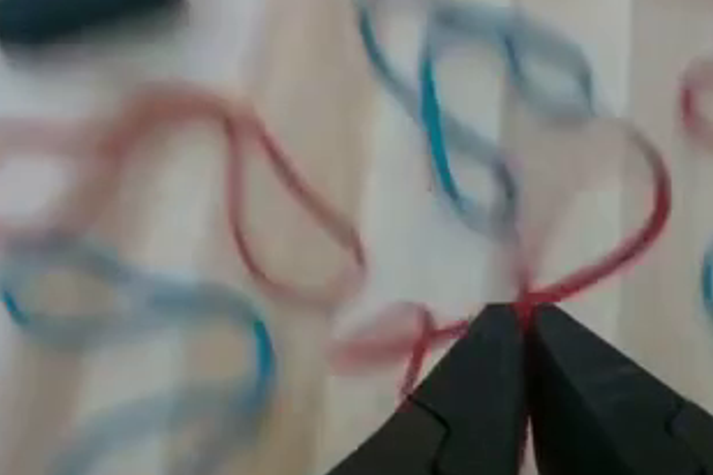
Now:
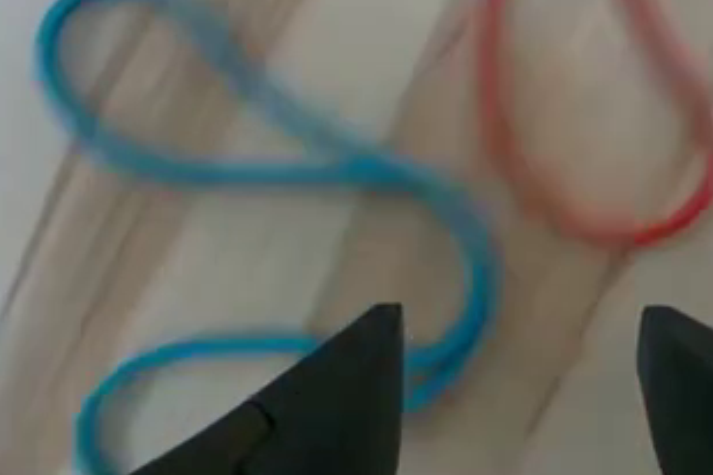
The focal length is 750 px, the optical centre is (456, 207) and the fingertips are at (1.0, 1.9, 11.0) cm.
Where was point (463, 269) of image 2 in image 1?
[253, 339]
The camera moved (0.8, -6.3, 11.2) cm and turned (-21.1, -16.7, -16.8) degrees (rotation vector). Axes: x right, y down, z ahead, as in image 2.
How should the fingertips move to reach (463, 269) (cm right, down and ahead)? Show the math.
Same point in image 1: (253, 339)
Lens distortion: small
Corrected for the turn = (253, 339) rotated by (21.1, 16.7, 16.8) degrees = (486, 30)
Disparity in y = 30 - 269 = -239 px
Pixels from centre = 30 - 207 = -177 px
Depth = (focal length × move down - pixels from centre × move ahead) / disparity = (750 × (-6.3) - (-177) × 11.2) / (-239) = (-4725 - (-1982.4)) / (-239) = -2742.6 / (-239) = 11.5 cm
Right of the camera = (x - centre x) × depth / focal length = (463 - 456) × 11.5 / 750 = 0.1 cm
Down from the camera = (y - centre y) × depth / focal length = (269 - 207) × 11.5 / 750 = 1.0 cm
From the fingertips = (right, down, depth) - fingertips = (0.1, 1.0, 11.5) - (1.0, 1.9, 11.0) = (-0.9, -0.9, 0.5) cm
Would the fingertips close on that exact spot? maybe
